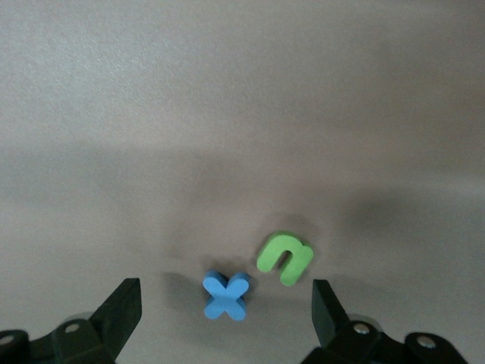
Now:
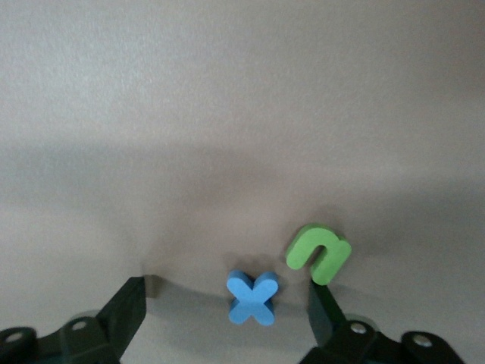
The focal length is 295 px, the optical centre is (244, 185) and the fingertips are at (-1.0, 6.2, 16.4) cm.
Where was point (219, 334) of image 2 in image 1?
[196, 328]
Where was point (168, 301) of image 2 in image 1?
[151, 297]
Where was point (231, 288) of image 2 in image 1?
[207, 287]
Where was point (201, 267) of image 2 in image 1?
[181, 267]
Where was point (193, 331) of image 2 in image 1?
[172, 326]
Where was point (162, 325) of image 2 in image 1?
[144, 320]
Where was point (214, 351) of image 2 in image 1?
[191, 344]
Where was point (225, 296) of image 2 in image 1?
[202, 293]
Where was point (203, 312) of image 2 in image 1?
[182, 308]
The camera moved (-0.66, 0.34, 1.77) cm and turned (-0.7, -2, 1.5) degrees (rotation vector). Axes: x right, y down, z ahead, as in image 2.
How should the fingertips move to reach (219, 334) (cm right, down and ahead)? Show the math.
In image 1: (196, 328)
Lens distortion: small
Corrected for the turn = (196, 328) rotated by (0.7, 2, -1.5) degrees = (210, 324)
Disparity in y = 324 - 334 = -10 px
Pixels from centre = 324 - 185 = 139 px
Depth = (focal length * move down - pixels from centre * move ahead) / disparity = (295 * 0.34 - 139 * 1.77) / (-10) = (100.3 - 246.03) / (-10) = -145.73 / (-10) = 14.6 cm
Right of the camera = (x - centre x) * depth / focal length = (219 - 244) * 14.6 / 295 = -1.2 cm
Down from the camera = (y - centre y) * depth / focal length = (334 - 185) * 14.6 / 295 = 7.4 cm
Offset = (right, down, depth) - fingertips = (-1.2, 7.4, 14.6) - (-1.0, 6.2, 16.4) = (-0.2, 1.2, -1.8) cm
Is that point where the fingertips would close? maybe
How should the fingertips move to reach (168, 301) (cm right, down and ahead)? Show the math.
In image 1: (151, 297)
Lens distortion: small
Corrected for the turn = (151, 297) rotated by (0.7, 2, -1.5) degrees = (165, 294)
Disparity in y = 294 - 301 = -7 px, too small to triangulate
Depth: about 15.0 cm
Right of the camera = (x - centre x) * depth / focal length = (168 - 244) * 15.0 / 295 = -3.9 cm
Down from the camera = (y - centre y) * depth / focal length = (301 - 185) * 15.0 / 295 = 5.9 cm
Offset = (right, down, depth) - fingertips = (-3.9, 5.9, 15.0) - (-1.0, 6.2, 16.4) = (-2.9, -0.3, -1.4) cm
Is that point where the fingertips would close? maybe
